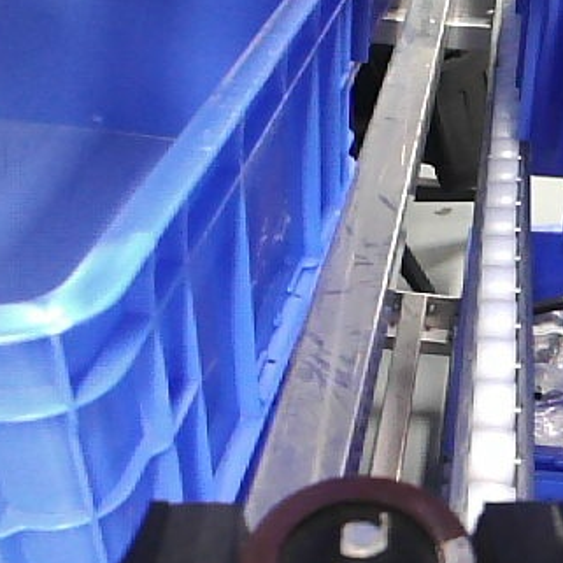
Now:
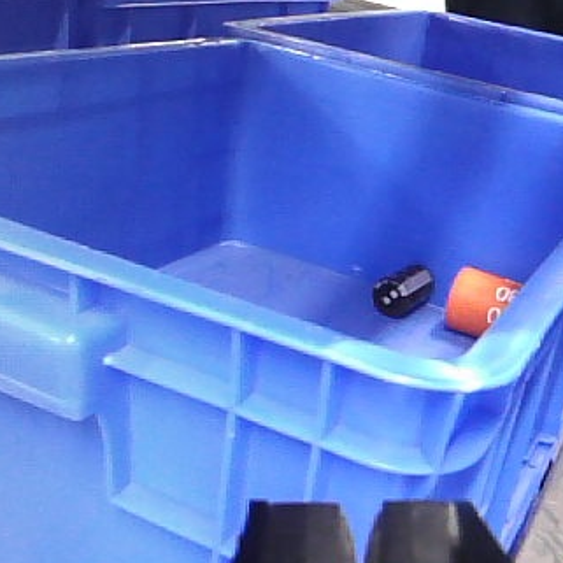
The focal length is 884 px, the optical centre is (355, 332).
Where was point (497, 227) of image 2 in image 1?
[225, 41]
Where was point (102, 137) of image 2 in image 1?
out of view
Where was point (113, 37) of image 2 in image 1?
out of view
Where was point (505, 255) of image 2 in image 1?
hidden
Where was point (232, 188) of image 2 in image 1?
out of view
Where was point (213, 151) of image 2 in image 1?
out of view
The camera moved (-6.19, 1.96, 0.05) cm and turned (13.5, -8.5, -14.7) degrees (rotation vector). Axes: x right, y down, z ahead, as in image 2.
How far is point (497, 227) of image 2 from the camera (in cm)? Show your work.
In image 1: (225, 41)
Lens distortion: small
Without the rotation = (225, 41) rotated by (-13.5, 8.5, 14.7) degrees = (407, 253)
Parallax in x = 407 - 497 = -90 px
Pixels from centre = 407 - 355 = 52 px
Depth = (focal length * move right - pixels from centre * move ahead) / parallax = (884 * (-6.19) - 52 * 0.05) / (-90) = (-5471.96 - 2.6) / (-90) = -5474.56 / (-90) = 60.8 cm
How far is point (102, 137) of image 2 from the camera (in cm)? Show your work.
In image 1: out of view, so can't triangulate
Depth by eye ≈ 51.9 cm
